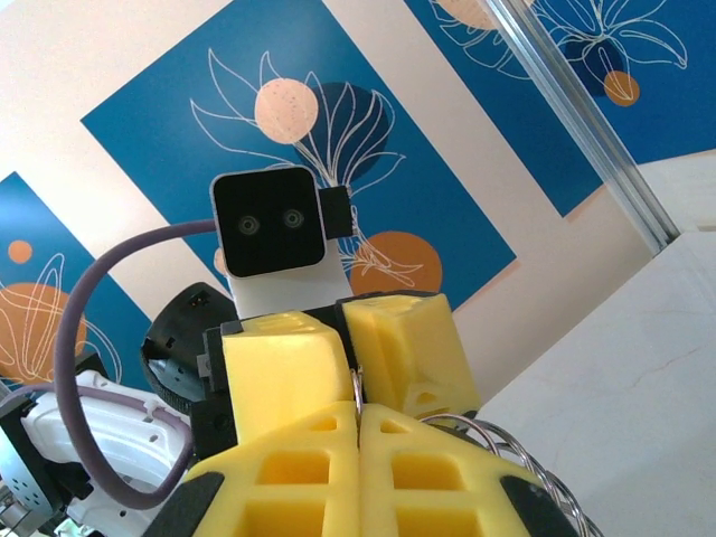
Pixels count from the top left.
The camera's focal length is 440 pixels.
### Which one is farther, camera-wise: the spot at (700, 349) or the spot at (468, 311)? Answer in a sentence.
Between the spot at (700, 349) and the spot at (468, 311), the object deeper in the scene is the spot at (468, 311).

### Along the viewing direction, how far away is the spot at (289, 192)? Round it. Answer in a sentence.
From where the picture was taken, the spot at (289, 192) is about 7in away.

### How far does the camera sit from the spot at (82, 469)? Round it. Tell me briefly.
Measured from the camera, the spot at (82, 469) is 15in away.

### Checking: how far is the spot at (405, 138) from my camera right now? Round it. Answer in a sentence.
As far as I can tell, the spot at (405, 138) is 29in from the camera.

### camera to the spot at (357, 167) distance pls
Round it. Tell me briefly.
The spot at (357, 167) sits 29in from the camera.

